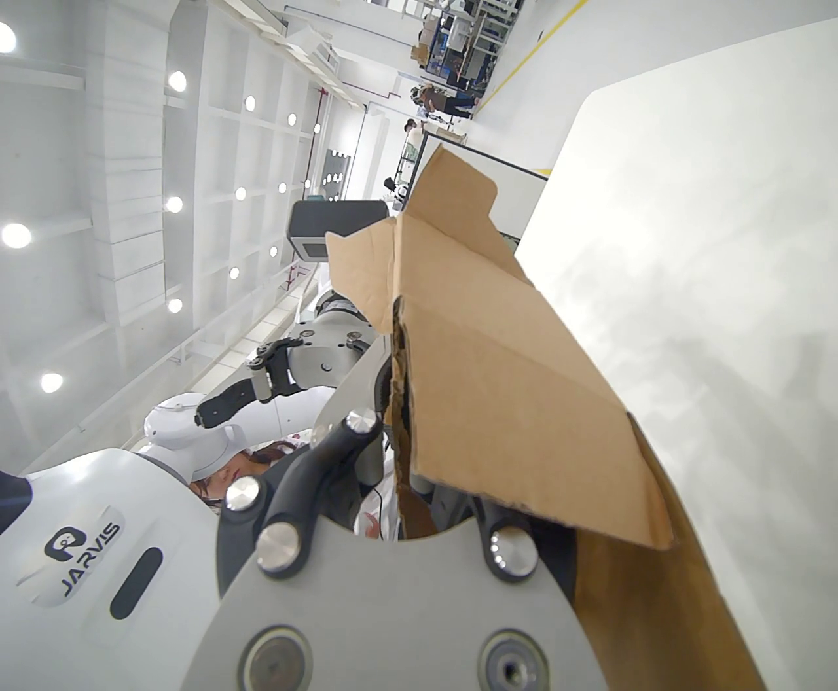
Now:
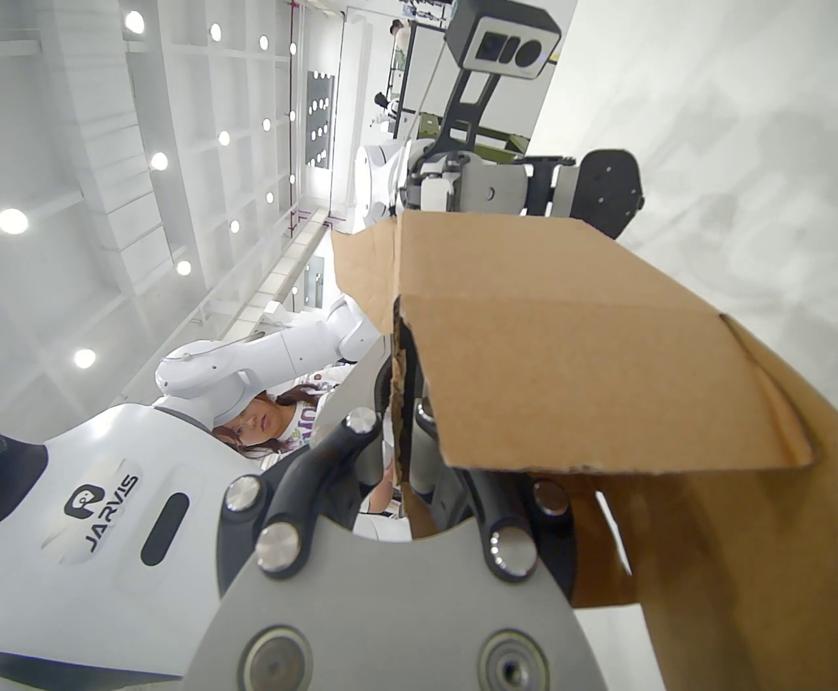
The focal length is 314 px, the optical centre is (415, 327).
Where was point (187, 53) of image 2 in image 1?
[221, 116]
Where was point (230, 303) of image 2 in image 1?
[213, 346]
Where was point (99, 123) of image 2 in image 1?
[124, 161]
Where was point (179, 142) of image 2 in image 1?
[197, 191]
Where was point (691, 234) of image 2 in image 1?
[638, 359]
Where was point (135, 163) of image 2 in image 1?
[150, 202]
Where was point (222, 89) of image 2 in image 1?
[247, 151]
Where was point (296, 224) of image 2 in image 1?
[294, 278]
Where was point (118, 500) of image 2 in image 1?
[98, 547]
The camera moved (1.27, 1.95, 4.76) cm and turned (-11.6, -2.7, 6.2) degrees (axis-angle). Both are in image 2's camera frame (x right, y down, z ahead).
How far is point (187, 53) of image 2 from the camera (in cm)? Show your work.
Same point in image 1: (221, 116)
Lens distortion: too large to triangulate
Depth ≈ 370.3 cm
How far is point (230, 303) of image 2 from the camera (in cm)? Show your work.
Same point in image 1: (213, 346)
Lens distortion: small
Corrected for the turn = (213, 346) rotated by (11.6, 2.7, -6.2) degrees = (233, 303)
Parallax in x = 233 - 230 = 3 px, too small to triangulate
Depth ≈ 531.5 cm
